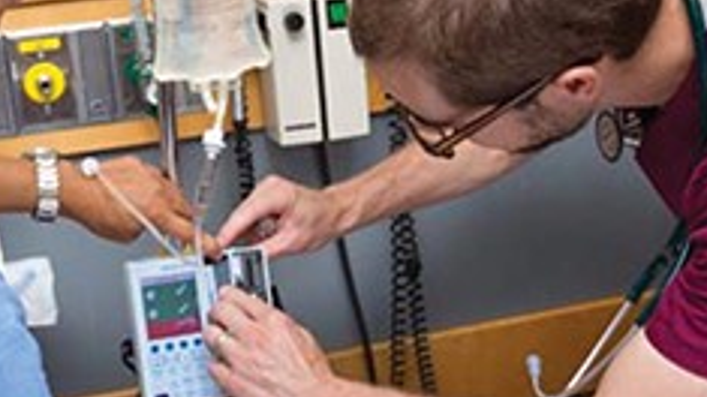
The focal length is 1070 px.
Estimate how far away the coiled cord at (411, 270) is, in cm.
149.9
